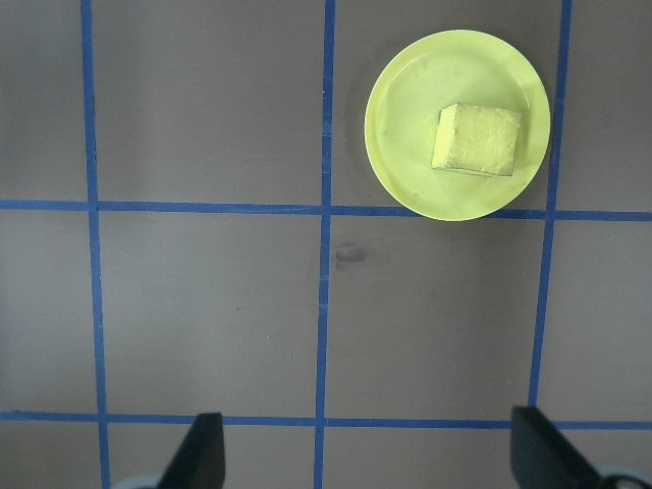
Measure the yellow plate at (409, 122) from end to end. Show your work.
Real size ≈ 18.6 cm
Edge pixels: (389, 193), (525, 57)
Size in the image = √((525 - 389)² + (193 - 57)²) = 192 px
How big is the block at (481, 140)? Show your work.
Real size ≈ 7.8 cm
Edge pixels: (435, 134), (516, 145)
Size in the image = √((516 - 435)² + (145 - 134)²) = 82 px
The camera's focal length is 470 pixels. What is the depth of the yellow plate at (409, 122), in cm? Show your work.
Depth = focal length · real size / size in the image = 470 · 18.6 / 192 = 45.5 cm
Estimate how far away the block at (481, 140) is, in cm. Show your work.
Depth = focal length · real size / size in the image = 470 · 7.8 / 82 = 44.7 cm
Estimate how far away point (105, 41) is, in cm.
47.0
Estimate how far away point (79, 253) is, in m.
0.501
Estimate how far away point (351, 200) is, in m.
0.495
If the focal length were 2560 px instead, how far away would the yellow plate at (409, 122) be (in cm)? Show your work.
Depth = focal length · real size / size in the image = 2560 · 18.6 / 192 = 248.0 cm
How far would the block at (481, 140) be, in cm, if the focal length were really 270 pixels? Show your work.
Depth = focal length · real size / size in the image = 270 · 7.8 / 82 = 25.7 cm
